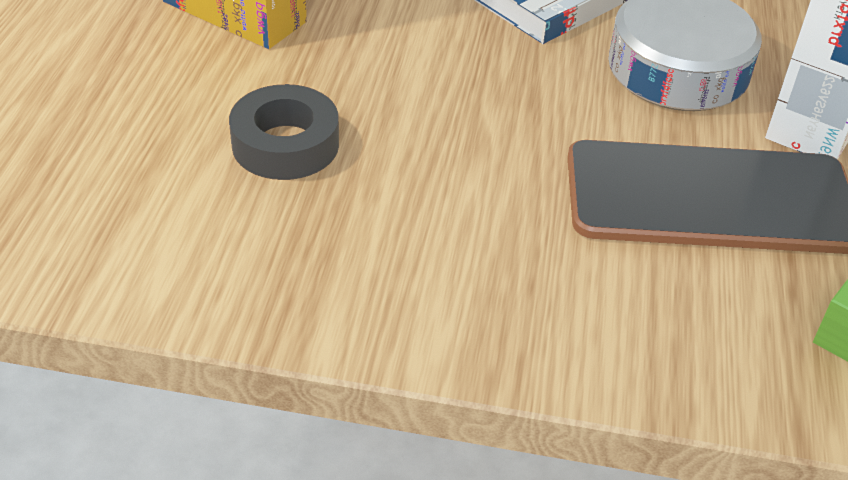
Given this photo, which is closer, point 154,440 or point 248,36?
point 248,36

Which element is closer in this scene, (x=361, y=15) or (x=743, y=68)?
(x=743, y=68)

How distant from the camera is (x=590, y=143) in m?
0.608

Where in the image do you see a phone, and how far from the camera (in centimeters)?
[708,196], 58.1 centimeters

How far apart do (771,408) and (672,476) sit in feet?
0.175

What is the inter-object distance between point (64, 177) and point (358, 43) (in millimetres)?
198

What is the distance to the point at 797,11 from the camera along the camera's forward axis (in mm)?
726

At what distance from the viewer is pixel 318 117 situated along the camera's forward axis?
0.597 meters

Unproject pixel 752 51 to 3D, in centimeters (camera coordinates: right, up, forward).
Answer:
(18.7, 10.7, 63.3)

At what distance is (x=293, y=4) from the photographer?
672 mm

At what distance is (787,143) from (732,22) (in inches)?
3.20

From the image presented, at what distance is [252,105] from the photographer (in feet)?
1.975

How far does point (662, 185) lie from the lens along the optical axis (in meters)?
0.586

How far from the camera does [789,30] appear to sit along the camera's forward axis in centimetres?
71.0

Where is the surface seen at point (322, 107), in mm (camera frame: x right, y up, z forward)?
(-55, 72, 603)

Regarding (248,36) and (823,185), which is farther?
(248,36)

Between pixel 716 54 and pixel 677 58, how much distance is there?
0.024m

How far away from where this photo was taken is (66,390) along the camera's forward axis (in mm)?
1555
